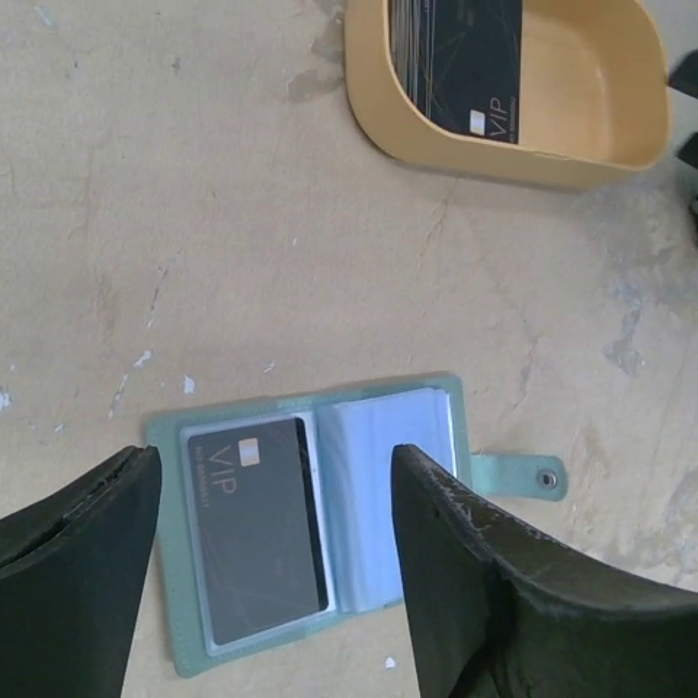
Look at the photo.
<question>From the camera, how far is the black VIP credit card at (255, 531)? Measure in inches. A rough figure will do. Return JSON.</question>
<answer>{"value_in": 10}</answer>
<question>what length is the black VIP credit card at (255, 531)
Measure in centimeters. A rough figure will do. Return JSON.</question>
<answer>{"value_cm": 9}</answer>
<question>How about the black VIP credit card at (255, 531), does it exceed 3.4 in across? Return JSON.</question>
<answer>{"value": false}</answer>
